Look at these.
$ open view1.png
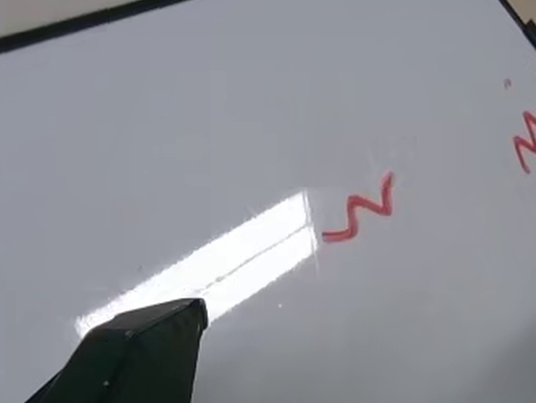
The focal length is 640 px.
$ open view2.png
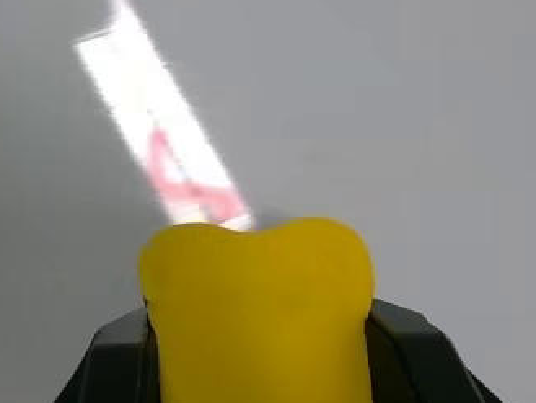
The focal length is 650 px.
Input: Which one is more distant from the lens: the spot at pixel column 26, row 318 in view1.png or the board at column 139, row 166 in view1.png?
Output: The board at column 139, row 166 in view1.png is deeper.
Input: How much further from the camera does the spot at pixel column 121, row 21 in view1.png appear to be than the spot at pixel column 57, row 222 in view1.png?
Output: About 3.7 cm.
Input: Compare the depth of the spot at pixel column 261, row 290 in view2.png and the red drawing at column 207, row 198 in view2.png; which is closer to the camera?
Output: The spot at pixel column 261, row 290 in view2.png is closer to the camera.
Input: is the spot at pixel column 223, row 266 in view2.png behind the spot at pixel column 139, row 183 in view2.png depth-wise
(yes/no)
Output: No.
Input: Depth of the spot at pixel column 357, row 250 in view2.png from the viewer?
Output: Roughly 9.0 cm from the viewpoint.
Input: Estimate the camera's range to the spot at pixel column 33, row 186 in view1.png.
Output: 16.9 cm.
